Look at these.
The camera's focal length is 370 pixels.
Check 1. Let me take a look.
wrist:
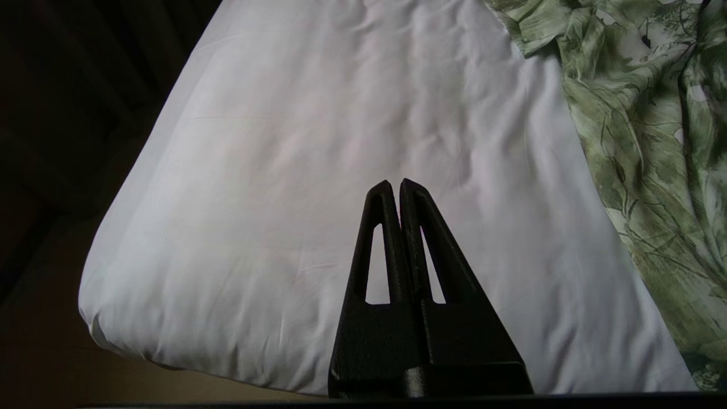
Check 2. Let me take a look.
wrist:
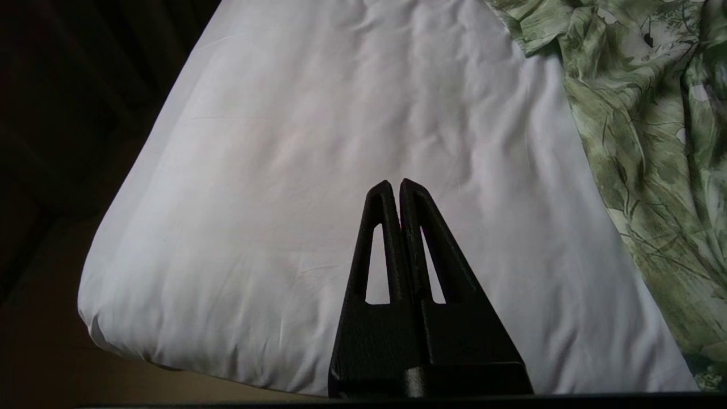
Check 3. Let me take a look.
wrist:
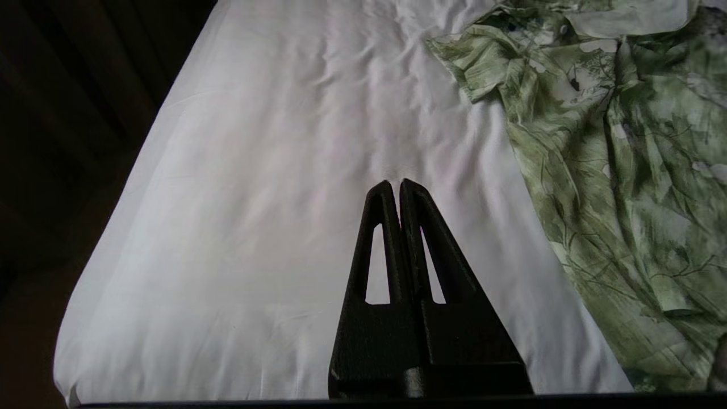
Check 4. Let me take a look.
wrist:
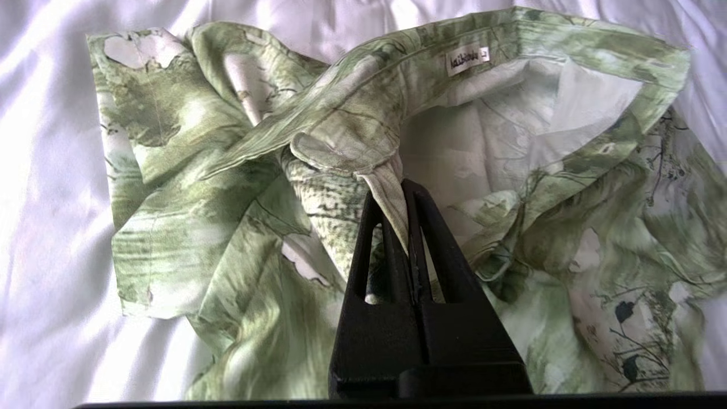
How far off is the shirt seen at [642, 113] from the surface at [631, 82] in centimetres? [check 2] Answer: Around 3.5 centimetres.
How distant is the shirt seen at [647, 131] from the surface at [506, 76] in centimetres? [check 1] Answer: Around 16.1 centimetres, point to point.
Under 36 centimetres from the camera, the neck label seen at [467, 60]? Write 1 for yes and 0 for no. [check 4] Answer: 1
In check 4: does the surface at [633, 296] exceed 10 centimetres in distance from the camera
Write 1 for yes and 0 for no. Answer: 1
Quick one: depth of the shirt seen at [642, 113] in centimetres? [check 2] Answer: The depth is 36.9 centimetres.
